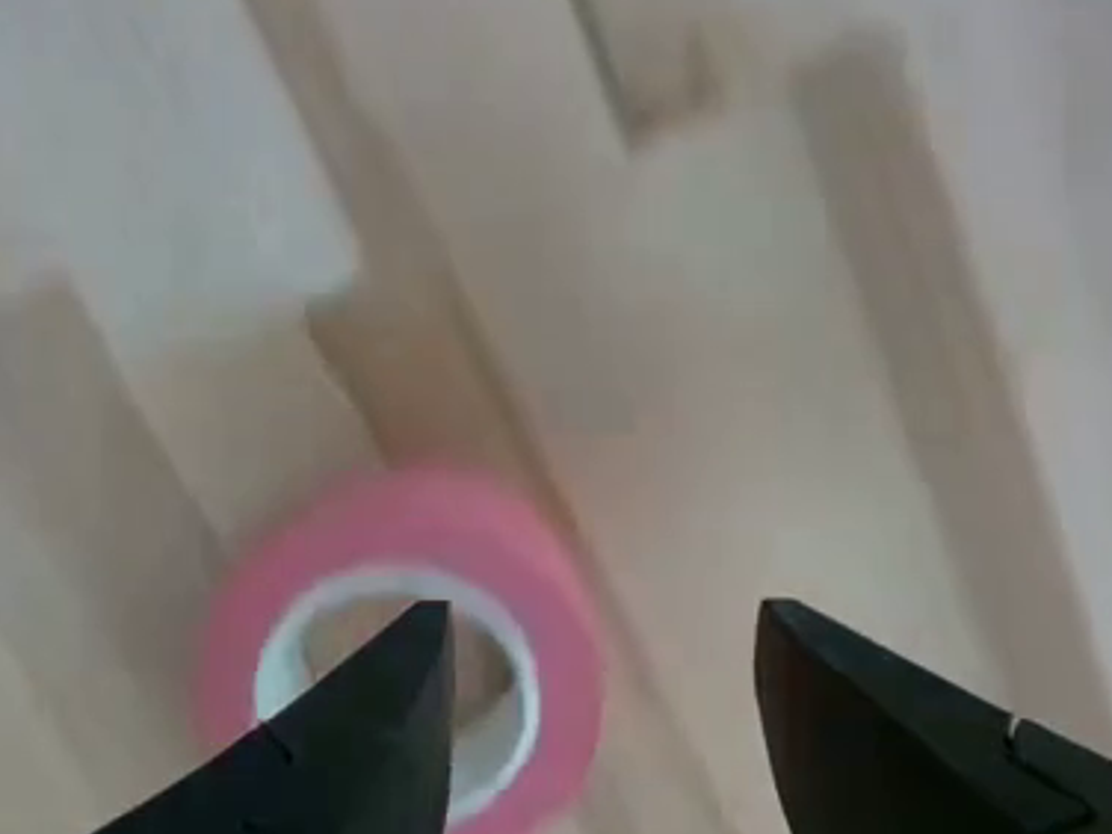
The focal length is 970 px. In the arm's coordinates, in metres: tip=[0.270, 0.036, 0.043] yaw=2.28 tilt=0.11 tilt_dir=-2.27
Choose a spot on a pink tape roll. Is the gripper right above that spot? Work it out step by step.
Pink tape roll: pixel (480, 566)
Spot straight below the gripper: (606, 520)
Gap right in the picture ≈ -0.019 m
Gap up in the picture ≈ 0.001 m
Picture right, in the arm's axes = (cos(yaw), sin(yaw)) = (cos(2.28), sin(2.28)) = (-0.651, 0.759)
Picture up, in the arm's axes = (-sin(yaw), cos(yaw)) = (-0.759, -0.651)
Move = gap right × picture right + gap up × picture up = -0.019 × (-0.651, 0.759) + 0.001 × (-0.759, -0.651) = (0.012, -0.015) m
Target = tip + move = (0.270, 0.036) + (0.012, -0.015) = (0.282, 0.021) m
Length of the move = √(0.012² + (-0.015)²) = 0.019 m
Lined up (within 0.02 m)? 0.019 < 0.02, so yes
